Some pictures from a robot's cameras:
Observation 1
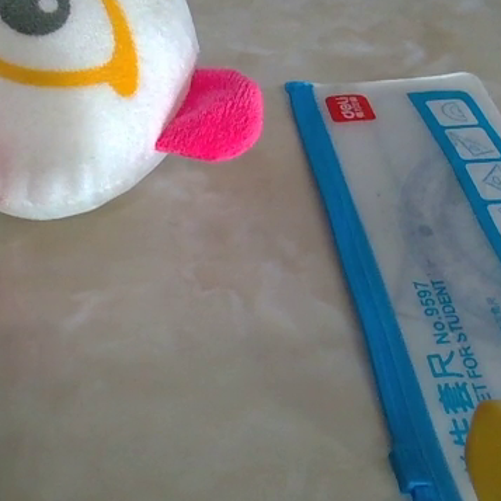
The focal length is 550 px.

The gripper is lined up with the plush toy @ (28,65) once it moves 4.6 cm left and 4.5 cm up.
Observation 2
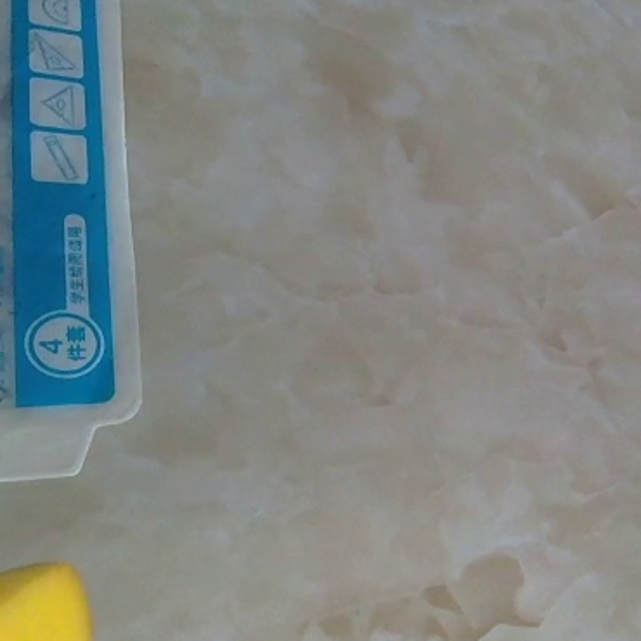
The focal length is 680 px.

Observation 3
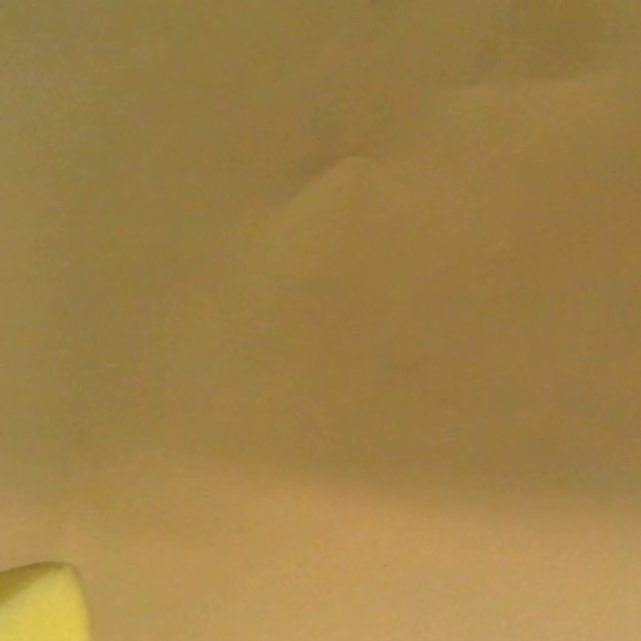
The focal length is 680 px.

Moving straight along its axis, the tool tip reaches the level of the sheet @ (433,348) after 3.9 cm.
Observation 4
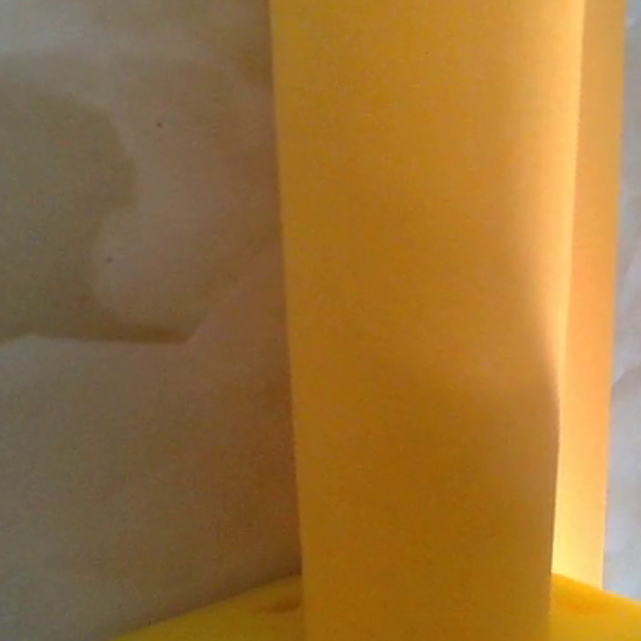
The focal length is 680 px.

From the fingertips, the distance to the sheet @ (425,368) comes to 5.1 cm.
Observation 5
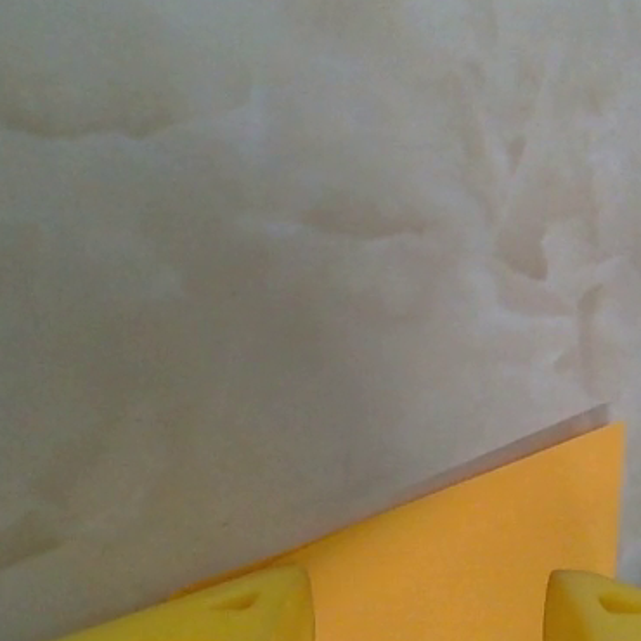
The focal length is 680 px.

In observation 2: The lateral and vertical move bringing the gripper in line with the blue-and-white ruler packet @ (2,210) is 12.9 cm left and 2.1 cm up.
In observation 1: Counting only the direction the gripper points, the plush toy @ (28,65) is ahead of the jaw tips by 8.7 cm.
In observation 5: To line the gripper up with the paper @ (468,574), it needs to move 0.7 cm right.
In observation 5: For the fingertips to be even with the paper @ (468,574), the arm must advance 2.2 cm.
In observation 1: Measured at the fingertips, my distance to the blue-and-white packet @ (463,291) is 11.7 cm.
